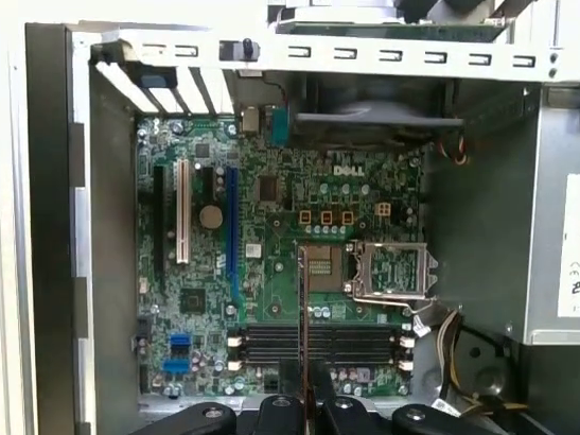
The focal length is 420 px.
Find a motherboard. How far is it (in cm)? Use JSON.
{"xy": [231, 202], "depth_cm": 35.4}
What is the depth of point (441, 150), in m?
0.32
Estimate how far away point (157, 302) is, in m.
0.37
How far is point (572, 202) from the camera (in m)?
0.23
